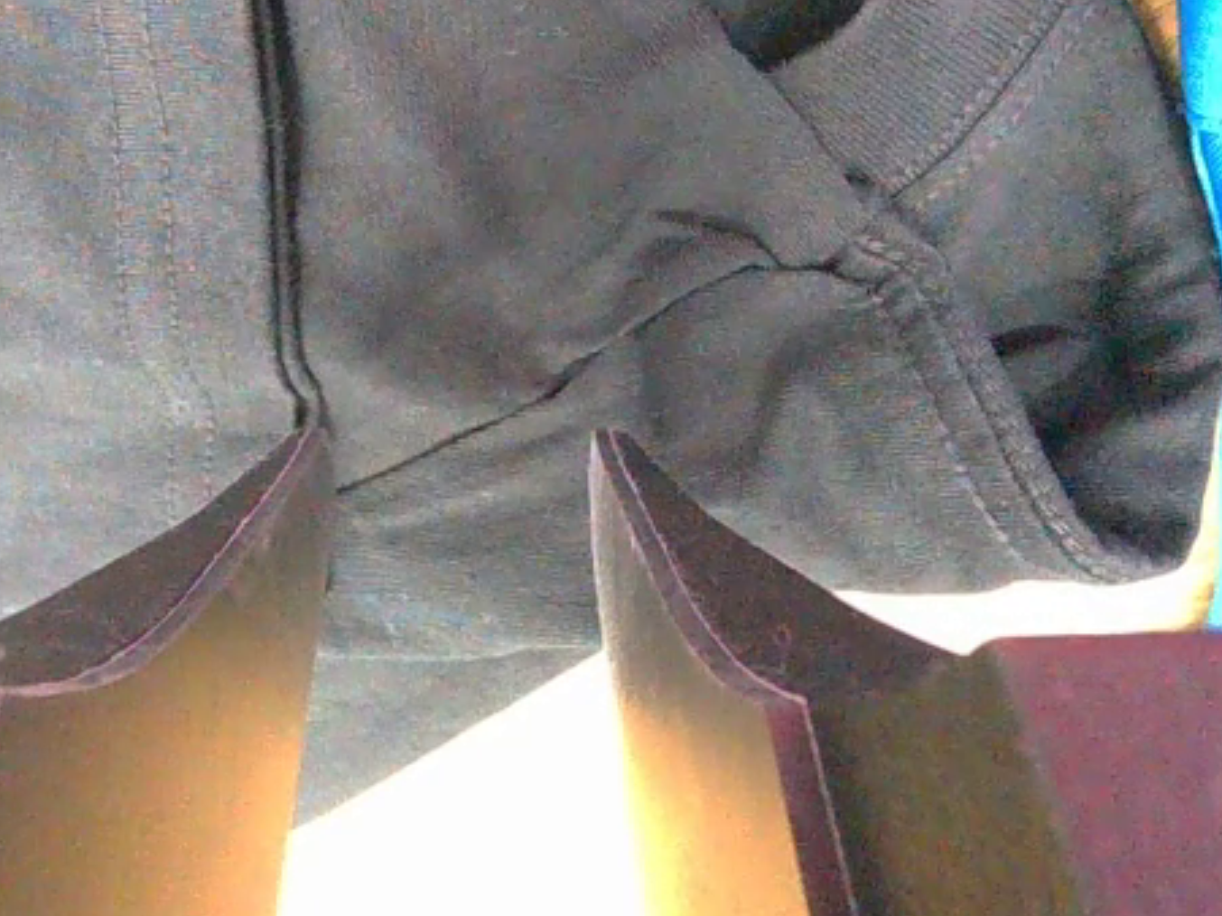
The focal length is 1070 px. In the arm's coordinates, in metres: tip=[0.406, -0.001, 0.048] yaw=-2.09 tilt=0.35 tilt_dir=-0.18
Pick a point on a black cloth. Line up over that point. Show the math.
Black cloth: pixel (497, 63)
Where the gripper would land: (470, 401)
Error right in the image ≈ 0.003 m
Error up in the image ≈ 0.050 m
Image right, in the arm's axes = (cos(yaw), sin(yaw)) = (cos(-2.09), sin(-2.09)) = (-0.496, -0.868)
Image up, in the arm's axes = (-sin(yaw), cos(yaw)) = (0.868, -0.496)
Move = error right × image right + error up × image up = 0.003 × (-0.496, -0.868) + 0.050 × (0.868, -0.496) = (0.042, -0.027) m
Target = tip + move = (0.406, -0.001) + (0.042, -0.027) = (0.448, -0.028) m
Length of the move = √(0.042² + (-0.027)²) = 0.050 m
Lined up before moving (within 0.02 m)? 0.050 ≥ 0.02, so no
